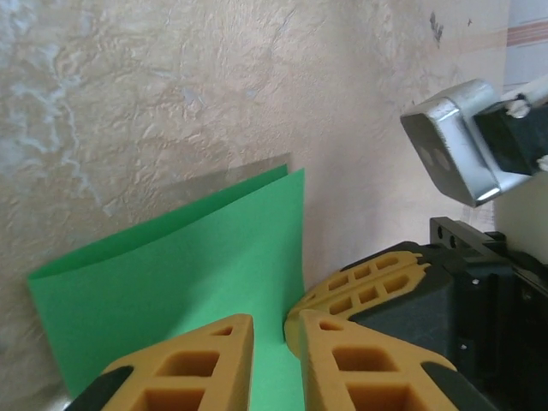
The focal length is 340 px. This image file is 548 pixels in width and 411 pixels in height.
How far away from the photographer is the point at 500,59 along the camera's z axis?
0.46 m

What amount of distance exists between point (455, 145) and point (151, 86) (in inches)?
3.99

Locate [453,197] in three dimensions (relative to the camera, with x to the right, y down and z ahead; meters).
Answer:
(0.077, -0.003, 0.139)

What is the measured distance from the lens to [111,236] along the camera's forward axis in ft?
0.29

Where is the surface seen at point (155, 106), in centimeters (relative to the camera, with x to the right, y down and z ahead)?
(-3.2, -2.7, 9.3)

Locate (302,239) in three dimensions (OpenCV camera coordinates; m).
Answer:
(0.015, 0.016, 0.152)

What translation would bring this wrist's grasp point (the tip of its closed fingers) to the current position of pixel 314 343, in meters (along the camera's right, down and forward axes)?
(0.009, -0.004, -0.022)

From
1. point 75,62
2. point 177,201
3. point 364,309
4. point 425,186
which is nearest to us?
point 75,62

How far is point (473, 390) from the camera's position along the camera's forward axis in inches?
2.17

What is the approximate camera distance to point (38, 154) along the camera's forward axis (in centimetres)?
7.4

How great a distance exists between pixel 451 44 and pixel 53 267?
33.5 cm

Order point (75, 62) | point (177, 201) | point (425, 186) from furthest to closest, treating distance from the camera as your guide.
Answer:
1. point (425, 186)
2. point (177, 201)
3. point (75, 62)

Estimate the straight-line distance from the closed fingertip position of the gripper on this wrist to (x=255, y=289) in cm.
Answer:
3.9

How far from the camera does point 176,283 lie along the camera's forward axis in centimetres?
10.3

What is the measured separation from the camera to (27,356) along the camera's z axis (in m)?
0.08

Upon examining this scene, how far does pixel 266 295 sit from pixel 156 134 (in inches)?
3.08

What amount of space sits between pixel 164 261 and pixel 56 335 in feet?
0.10

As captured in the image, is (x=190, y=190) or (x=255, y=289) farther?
(x=255, y=289)

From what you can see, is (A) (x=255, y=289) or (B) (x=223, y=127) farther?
(A) (x=255, y=289)

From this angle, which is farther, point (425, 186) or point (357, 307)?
point (425, 186)

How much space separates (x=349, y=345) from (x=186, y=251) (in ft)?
0.19

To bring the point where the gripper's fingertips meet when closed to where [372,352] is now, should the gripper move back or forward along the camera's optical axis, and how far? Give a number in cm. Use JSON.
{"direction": "back", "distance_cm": 2.3}

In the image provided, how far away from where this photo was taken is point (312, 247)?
159 millimetres

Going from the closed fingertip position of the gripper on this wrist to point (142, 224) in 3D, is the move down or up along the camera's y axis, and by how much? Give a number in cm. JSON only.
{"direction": "up", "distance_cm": 2.8}

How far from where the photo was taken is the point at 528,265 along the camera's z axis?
0.12m

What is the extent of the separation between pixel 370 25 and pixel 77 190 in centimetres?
16.9

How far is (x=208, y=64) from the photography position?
0.10m
